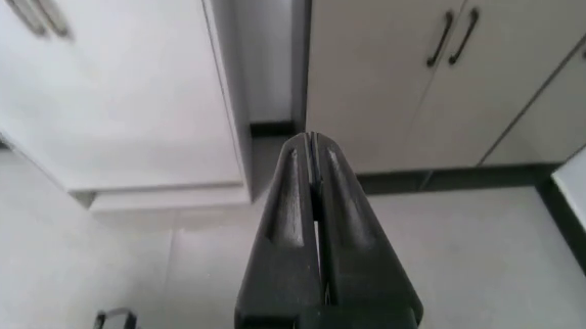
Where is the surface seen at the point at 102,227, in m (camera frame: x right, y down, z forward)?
(-0.595, 0.196, 1.018)

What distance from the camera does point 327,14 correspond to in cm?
59.9

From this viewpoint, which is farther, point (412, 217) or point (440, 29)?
point (412, 217)

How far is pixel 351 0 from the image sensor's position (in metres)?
0.582

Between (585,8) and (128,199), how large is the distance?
1.264m

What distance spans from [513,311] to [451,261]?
0.796 ft

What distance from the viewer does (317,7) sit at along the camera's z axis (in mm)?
585

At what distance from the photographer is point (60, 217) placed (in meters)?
1.020

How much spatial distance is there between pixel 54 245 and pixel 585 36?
1.497 meters

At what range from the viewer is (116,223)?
102.5 cm

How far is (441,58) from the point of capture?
733 millimetres

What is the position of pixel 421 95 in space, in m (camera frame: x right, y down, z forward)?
(0.320, -0.173, 0.835)

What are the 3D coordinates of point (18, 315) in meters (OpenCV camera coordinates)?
(-0.781, 0.430, 0.922)

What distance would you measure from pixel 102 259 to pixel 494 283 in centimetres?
124.3

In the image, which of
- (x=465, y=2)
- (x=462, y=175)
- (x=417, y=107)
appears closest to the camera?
(x=465, y=2)

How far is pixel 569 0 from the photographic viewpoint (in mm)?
656

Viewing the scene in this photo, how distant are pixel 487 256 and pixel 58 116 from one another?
1.308m

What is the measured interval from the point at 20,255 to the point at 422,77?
1.234 metres

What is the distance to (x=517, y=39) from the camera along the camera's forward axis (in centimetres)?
71.8

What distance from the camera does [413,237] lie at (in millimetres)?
1102

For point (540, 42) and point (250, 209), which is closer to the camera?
point (540, 42)

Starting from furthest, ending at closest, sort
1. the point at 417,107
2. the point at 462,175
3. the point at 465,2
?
the point at 462,175 → the point at 417,107 → the point at 465,2
